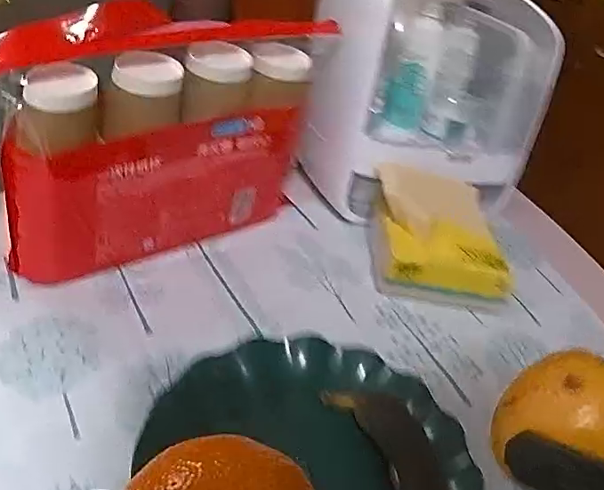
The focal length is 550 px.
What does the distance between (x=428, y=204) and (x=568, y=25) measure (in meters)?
1.83

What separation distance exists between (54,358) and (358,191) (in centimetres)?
35.0

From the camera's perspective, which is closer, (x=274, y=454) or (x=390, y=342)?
(x=274, y=454)

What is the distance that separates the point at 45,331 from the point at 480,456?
371 millimetres

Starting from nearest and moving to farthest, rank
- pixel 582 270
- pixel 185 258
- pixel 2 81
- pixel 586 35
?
pixel 2 81 < pixel 185 258 < pixel 582 270 < pixel 586 35

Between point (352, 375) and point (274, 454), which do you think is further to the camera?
point (352, 375)

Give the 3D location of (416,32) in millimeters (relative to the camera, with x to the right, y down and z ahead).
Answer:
(138, -250, 595)

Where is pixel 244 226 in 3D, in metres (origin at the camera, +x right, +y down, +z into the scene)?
(-0.059, -0.020, 0.564)

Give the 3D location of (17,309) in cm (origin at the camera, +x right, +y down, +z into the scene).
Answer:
(-24.3, 4.8, 42.3)

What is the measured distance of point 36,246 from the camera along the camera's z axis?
417 mm

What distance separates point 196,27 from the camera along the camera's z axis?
16.13 inches

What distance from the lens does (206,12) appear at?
614 mm

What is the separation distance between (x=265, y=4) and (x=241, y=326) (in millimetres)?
397

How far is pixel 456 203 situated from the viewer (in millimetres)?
554

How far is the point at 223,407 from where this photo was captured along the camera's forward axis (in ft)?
1.23

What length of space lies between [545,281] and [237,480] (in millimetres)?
611

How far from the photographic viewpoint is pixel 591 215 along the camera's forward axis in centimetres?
200.1

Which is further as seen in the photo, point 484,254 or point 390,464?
point 484,254

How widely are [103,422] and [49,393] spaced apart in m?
0.05

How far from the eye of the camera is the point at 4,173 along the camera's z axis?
1.209 ft

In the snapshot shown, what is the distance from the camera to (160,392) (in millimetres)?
354

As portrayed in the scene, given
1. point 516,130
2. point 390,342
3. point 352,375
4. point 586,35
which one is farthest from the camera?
point 586,35

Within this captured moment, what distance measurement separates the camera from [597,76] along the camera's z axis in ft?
5.97
